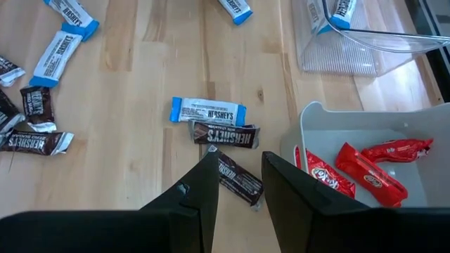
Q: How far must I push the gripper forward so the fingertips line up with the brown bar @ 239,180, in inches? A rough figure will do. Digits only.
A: 5
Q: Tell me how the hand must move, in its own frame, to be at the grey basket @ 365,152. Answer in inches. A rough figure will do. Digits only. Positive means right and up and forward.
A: 6, -3, 6
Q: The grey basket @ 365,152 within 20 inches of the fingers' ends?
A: yes
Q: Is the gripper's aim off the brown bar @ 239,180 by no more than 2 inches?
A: no
